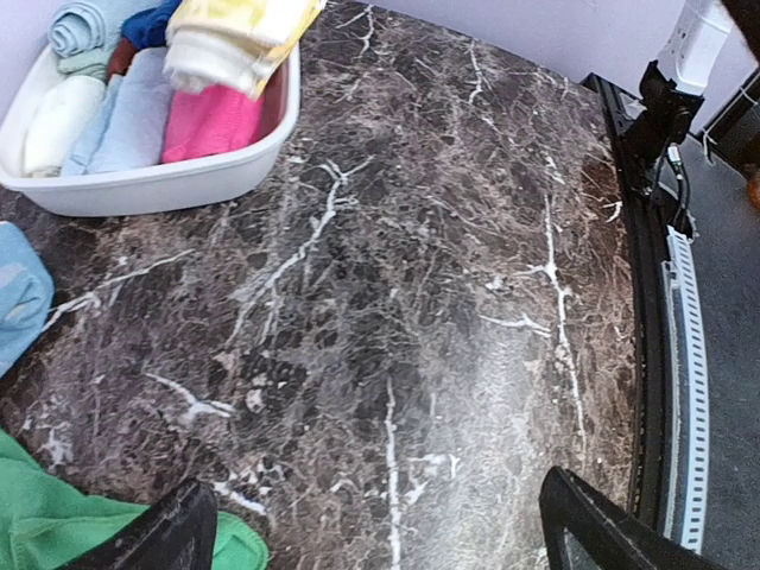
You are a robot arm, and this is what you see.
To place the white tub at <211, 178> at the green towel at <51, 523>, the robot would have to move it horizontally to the left in the image.
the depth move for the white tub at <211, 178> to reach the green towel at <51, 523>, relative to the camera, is closer
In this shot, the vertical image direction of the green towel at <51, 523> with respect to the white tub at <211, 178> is down.
